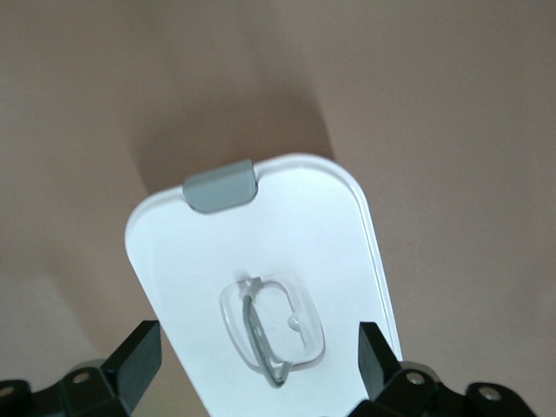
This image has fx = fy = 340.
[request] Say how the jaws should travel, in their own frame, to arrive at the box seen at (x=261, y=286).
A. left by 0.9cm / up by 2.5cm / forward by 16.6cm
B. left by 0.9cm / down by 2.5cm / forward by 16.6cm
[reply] B. left by 0.9cm / down by 2.5cm / forward by 16.6cm
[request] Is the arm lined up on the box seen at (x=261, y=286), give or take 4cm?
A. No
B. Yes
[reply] B. Yes
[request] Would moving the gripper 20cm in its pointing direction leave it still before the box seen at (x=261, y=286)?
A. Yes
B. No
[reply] B. No
